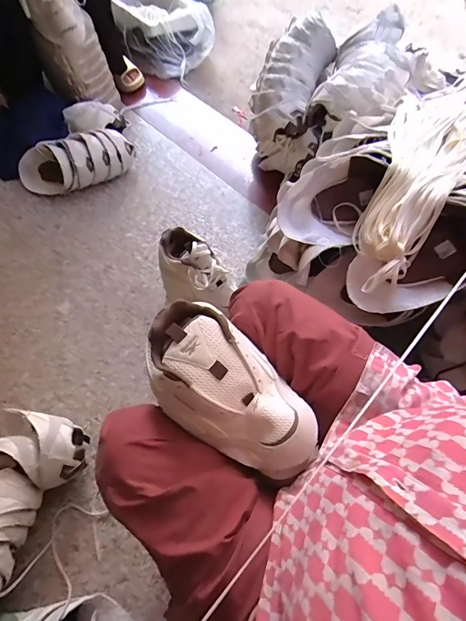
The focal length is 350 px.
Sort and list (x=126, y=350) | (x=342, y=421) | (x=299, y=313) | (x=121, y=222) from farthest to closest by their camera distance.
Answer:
1. (x=121, y=222)
2. (x=126, y=350)
3. (x=299, y=313)
4. (x=342, y=421)

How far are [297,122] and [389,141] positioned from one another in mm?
337

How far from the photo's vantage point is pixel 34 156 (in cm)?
110.0

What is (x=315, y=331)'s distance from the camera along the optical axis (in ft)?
1.506

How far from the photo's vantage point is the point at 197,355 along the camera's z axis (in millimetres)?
391

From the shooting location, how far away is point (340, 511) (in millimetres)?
280

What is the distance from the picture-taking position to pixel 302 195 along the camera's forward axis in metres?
0.682

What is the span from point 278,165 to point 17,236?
84.0cm

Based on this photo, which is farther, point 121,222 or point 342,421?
point 121,222

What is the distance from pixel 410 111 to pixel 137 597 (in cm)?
111.6

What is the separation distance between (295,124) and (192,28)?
0.853m

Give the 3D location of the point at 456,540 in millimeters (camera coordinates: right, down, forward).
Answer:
(118, 121, 184)

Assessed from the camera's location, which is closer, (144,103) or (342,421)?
(342,421)

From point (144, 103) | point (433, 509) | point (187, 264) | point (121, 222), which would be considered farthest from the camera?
point (144, 103)

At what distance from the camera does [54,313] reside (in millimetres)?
959

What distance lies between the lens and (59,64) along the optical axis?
3.581ft

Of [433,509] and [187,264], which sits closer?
[433,509]

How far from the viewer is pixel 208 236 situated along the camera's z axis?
1.073 m

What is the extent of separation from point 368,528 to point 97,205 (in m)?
1.142

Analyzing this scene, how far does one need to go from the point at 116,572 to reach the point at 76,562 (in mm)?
86

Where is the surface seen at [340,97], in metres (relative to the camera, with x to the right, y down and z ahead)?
(0.263, -0.519, 0.854)

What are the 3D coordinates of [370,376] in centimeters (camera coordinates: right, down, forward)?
(16.8, 8.1, 42.6)

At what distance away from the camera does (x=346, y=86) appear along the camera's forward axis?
0.859m
